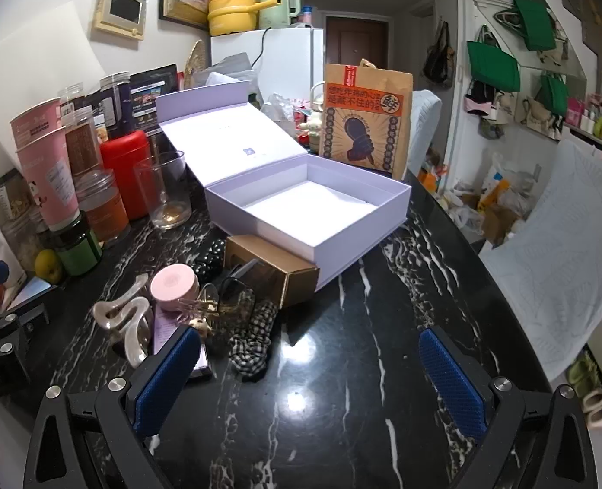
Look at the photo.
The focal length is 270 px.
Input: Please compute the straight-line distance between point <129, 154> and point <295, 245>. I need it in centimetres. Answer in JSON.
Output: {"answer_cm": 33.7}
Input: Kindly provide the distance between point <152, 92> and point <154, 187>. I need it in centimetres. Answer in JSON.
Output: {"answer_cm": 26.1}
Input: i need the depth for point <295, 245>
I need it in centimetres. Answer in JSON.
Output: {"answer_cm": 26.6}
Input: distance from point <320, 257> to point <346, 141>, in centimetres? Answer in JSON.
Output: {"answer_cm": 28.0}
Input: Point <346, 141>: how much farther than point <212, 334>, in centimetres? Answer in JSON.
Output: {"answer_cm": 23.0}
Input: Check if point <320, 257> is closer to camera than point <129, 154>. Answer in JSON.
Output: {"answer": true}
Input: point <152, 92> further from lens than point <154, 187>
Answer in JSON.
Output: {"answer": true}
